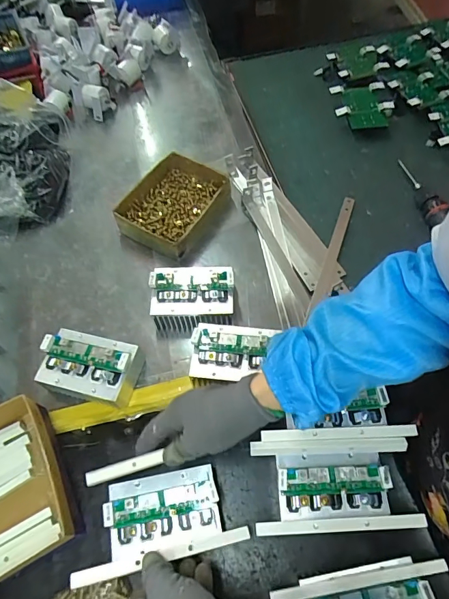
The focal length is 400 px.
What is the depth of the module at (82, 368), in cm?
54.2
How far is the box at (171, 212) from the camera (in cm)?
69.4
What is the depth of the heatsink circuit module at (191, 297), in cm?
59.1
